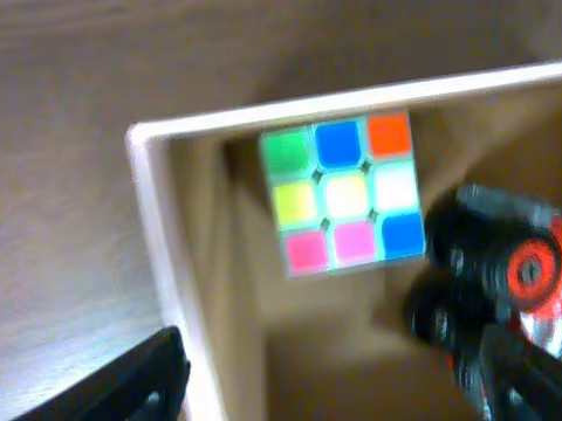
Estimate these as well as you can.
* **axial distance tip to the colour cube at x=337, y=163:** 6.4 cm
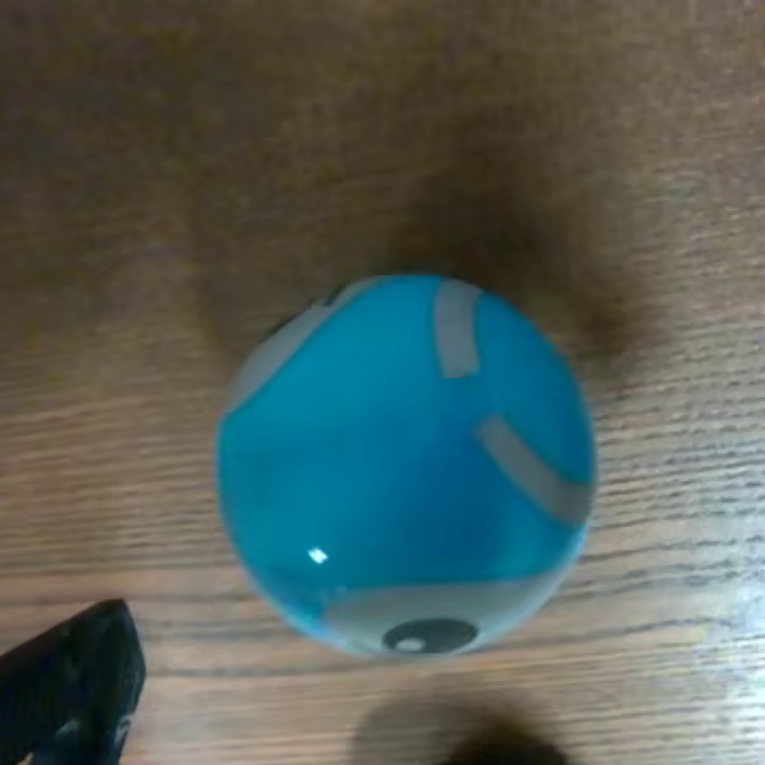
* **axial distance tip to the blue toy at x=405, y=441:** 0.6 cm
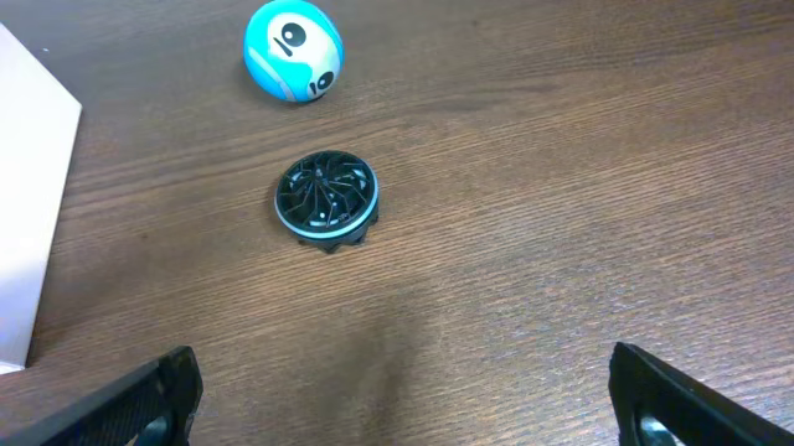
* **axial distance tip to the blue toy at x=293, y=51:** 17.3 cm
